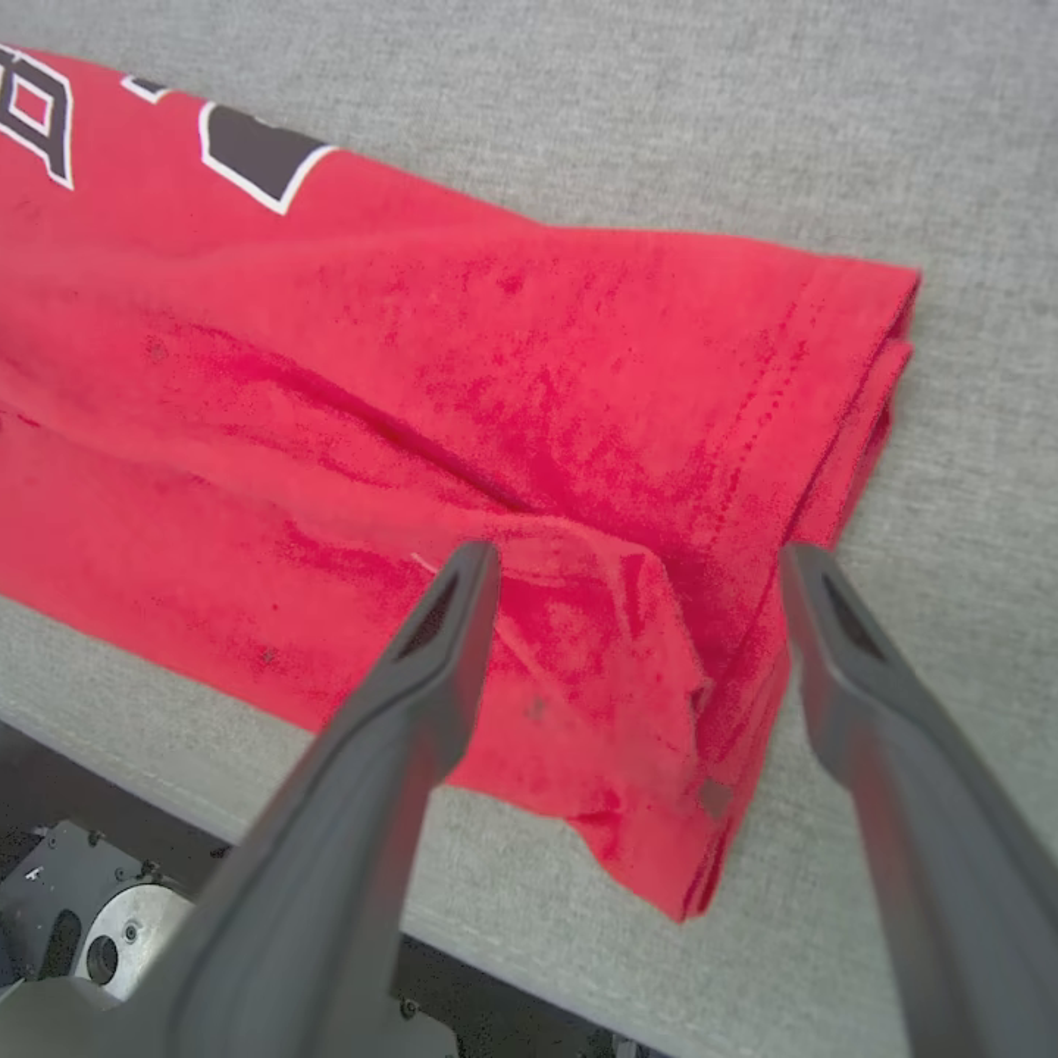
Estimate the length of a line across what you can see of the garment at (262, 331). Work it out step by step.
Real span: about 13.4 cm
Endpoints: (177, 671), (312, 138)
Span in the image = sqrt((312 - 177)^2 + (671 - 138)^2) = 550 px
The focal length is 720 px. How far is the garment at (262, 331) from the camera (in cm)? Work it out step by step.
Distance from the camera = focal length * real span / span in the image = 720 * 13.4 / 550 = 17.5 cm
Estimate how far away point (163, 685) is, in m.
0.192
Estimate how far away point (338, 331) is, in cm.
15.6
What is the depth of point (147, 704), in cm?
19.6
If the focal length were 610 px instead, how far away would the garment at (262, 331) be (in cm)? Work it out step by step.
Distance from the camera = focal length * real span / span in the image = 610 * 13.4 / 550 = 14.9 cm
